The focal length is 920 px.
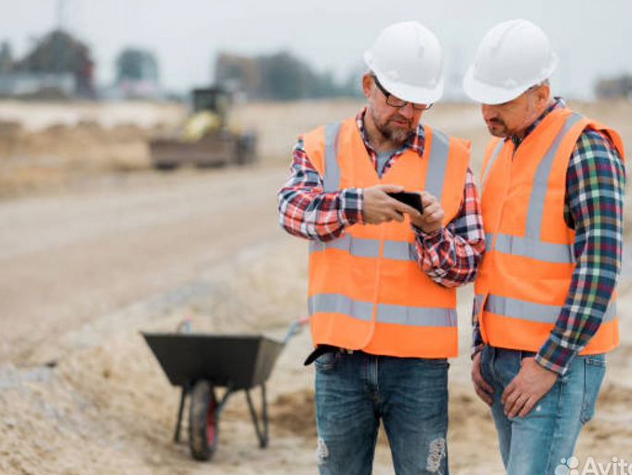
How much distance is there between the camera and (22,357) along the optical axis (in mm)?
6835

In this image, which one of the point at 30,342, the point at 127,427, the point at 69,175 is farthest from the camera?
the point at 69,175

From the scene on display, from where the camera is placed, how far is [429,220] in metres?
2.91

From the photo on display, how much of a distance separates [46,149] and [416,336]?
2790 centimetres

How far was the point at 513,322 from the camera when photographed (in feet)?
9.74

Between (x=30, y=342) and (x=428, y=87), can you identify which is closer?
(x=428, y=87)

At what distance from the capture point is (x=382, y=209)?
9.44 feet

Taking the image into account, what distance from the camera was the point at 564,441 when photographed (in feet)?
9.50

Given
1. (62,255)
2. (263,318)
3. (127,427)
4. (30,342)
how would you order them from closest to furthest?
(127,427)
(30,342)
(263,318)
(62,255)

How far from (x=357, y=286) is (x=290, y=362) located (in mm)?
4924

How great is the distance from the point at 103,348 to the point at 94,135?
94.7ft

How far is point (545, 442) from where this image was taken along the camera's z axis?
9.50 ft

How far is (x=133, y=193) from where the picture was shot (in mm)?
19904

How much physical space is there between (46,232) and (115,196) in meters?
5.23

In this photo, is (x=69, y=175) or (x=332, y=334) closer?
(x=332, y=334)

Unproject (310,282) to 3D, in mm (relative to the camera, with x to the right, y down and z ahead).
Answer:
(-20, 159, 3220)

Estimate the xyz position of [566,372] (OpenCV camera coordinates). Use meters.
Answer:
(0.79, 0.43, 2.90)

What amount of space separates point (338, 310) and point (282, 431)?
386 centimetres

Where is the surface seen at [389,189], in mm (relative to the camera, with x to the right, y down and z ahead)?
(231, -151, 2883)

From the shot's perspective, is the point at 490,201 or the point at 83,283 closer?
the point at 490,201

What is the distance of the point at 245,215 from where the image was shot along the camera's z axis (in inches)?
646

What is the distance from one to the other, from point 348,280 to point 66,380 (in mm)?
3851

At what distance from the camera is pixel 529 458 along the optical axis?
2.90 m
